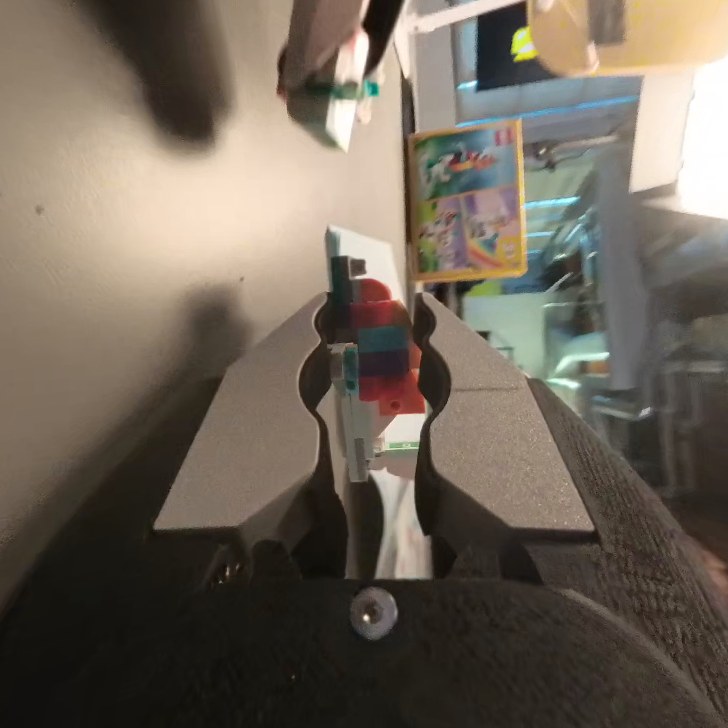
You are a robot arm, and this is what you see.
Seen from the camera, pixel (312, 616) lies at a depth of 53mm.
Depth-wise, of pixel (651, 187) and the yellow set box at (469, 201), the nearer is the yellow set box at (469, 201).
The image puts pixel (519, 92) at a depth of 4182mm.
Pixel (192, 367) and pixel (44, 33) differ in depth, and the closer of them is pixel (44, 33).
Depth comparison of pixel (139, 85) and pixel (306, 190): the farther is pixel (306, 190).
